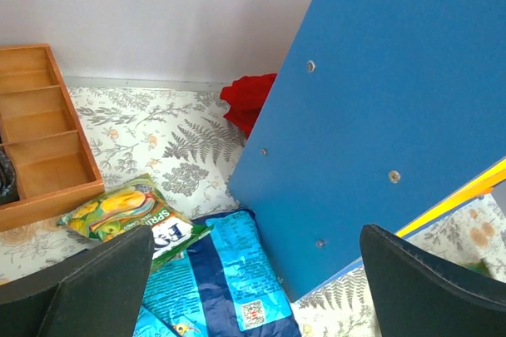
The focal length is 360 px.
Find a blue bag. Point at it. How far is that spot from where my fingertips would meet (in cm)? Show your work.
Where the fingertips would meet: pixel (258, 228), depth ~ 14.9 cm
Blue bag: pixel (214, 294), depth ~ 41.7 cm
Ahead = object depth - fingertip depth = 41.7 - 14.9 = 26.8 cm
Right of the fingertips ~ -5.6 cm
Down from the fingertips ~ 11.2 cm
Straight-line distance = sqrt(ahead**2 + right**2 + down**2) = sqrt(26.8**2 + (-5.6)**2 + 11.2**2) = 29.6 cm
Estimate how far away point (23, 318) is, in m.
0.067
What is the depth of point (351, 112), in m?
0.307
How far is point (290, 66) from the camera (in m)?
0.355
